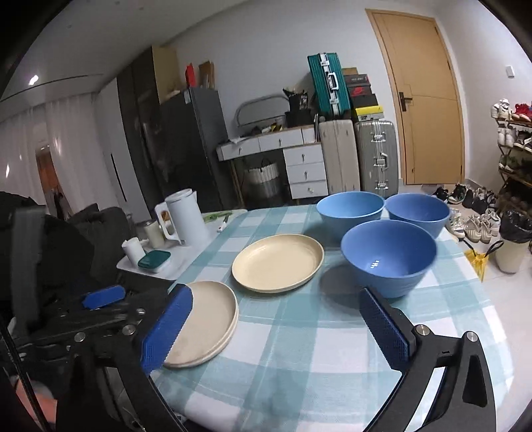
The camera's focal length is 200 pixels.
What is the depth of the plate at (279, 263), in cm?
43.0
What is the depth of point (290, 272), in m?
0.422
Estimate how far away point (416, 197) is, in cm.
43.6
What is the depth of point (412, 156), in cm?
178.1
